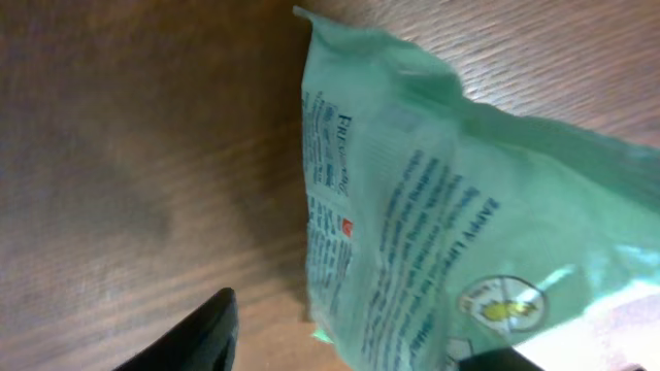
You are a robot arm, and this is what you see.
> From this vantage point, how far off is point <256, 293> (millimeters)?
131
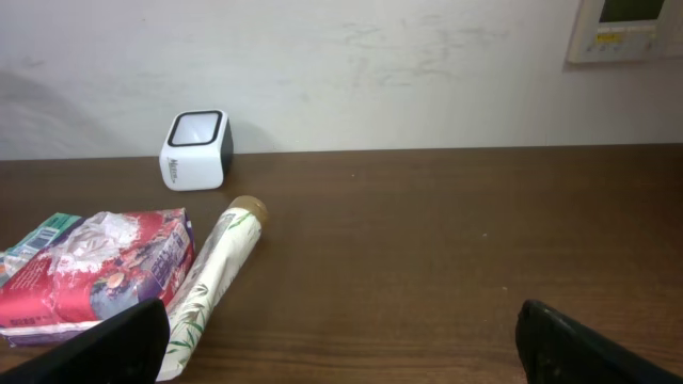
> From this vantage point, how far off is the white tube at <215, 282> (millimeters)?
291
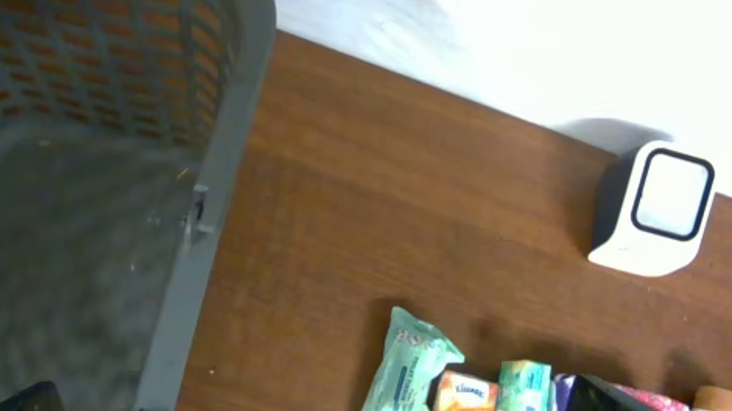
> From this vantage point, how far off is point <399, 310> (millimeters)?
502
